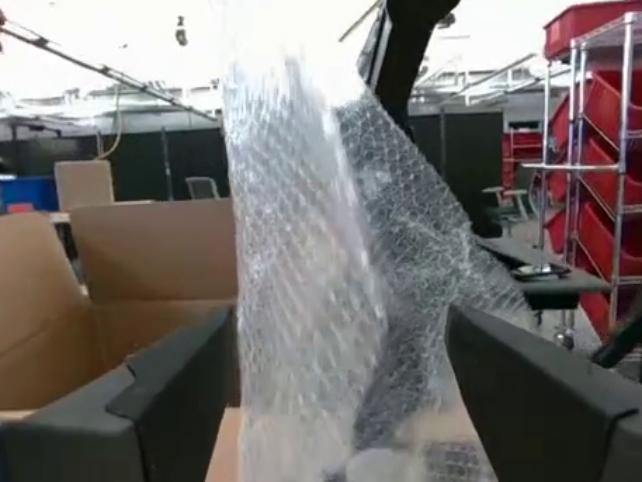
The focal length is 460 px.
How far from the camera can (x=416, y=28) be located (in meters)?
0.39

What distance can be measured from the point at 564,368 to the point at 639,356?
0.69 metres

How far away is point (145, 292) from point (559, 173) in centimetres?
297.8

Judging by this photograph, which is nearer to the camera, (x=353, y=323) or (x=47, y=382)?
(x=353, y=323)

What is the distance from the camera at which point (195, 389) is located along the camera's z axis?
3.08 inches

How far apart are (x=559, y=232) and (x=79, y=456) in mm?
3410

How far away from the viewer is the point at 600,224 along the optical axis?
8.353 ft

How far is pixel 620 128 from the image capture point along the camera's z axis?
7.339 ft

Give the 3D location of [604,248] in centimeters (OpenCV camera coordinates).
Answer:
(151.6, 3.8, 248.9)

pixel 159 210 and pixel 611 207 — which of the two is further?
pixel 611 207

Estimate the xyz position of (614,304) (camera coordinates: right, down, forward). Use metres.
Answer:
(1.525, 0.329, 2.417)

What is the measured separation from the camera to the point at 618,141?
7.382 ft

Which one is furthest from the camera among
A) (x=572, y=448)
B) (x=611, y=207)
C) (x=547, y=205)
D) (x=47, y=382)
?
(x=547, y=205)

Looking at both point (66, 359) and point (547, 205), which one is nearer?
point (66, 359)

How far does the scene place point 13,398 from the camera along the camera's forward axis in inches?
16.20

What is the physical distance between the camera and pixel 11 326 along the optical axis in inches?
16.83

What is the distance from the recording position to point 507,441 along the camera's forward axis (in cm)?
8.3

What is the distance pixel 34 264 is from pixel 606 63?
2.98 meters

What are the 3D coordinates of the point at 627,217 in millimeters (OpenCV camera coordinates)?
(1538, -120, 2343)

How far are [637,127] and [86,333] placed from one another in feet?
8.39

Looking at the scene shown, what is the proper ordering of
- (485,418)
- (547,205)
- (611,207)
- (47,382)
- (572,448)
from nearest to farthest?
(572,448) < (485,418) < (47,382) < (611,207) < (547,205)

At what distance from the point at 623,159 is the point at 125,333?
8.033 ft

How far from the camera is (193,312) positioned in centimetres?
55.5
